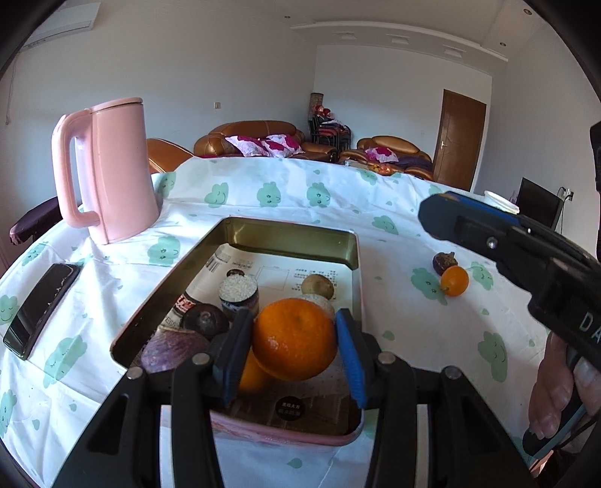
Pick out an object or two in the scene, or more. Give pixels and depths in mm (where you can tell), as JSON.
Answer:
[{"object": "pink kettle", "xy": [109, 169], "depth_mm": 229}, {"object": "dark fruit", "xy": [444, 263], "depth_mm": 253}, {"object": "black phone", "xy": [41, 308]}, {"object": "open tin box", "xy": [286, 240], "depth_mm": 261}]

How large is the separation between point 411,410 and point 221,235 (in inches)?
9.57

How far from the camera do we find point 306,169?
0.433 meters

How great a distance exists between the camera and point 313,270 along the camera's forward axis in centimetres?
25.0

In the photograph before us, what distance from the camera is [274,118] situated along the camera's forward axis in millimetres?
3296

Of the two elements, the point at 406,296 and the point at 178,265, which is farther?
the point at 406,296

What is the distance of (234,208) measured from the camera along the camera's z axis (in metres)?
0.379

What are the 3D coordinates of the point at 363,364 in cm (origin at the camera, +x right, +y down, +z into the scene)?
(2.5, 3.9, 7.5)

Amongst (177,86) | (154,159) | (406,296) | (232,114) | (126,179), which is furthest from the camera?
(232,114)

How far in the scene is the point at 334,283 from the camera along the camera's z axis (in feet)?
0.762

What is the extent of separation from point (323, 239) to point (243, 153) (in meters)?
2.361

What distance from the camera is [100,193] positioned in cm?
23.3

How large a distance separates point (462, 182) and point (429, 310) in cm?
465.2

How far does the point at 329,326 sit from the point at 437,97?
479.2 centimetres

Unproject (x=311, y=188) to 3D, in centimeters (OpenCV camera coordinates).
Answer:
(3.3, -13.0, 42.2)

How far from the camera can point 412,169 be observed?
118.60 inches

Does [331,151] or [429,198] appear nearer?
[429,198]

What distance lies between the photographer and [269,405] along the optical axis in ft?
0.416
